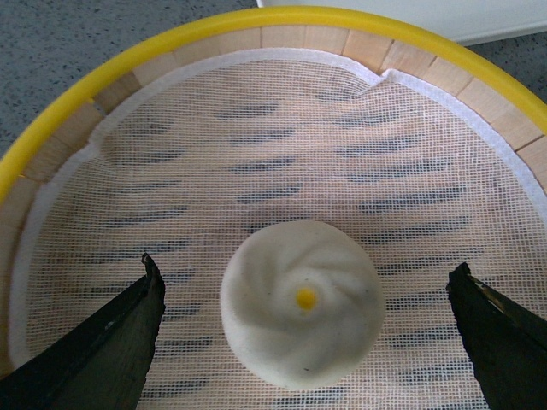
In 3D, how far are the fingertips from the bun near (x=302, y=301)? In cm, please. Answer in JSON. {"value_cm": 0.6}
